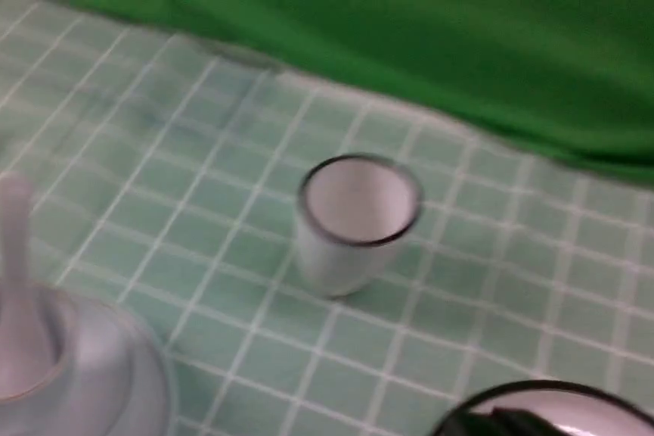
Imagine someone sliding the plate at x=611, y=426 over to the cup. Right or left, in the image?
left
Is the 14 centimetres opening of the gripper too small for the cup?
no
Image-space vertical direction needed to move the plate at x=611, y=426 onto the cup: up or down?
up
